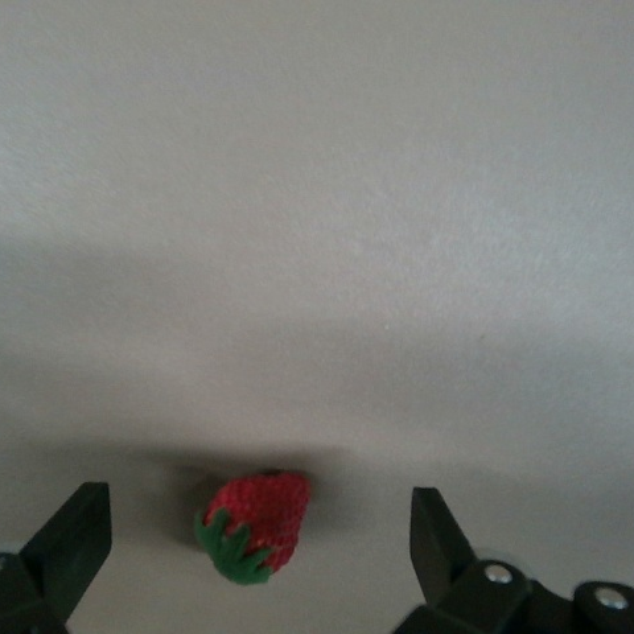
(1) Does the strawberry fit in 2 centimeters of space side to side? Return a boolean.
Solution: false
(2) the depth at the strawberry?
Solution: 15.2 centimeters
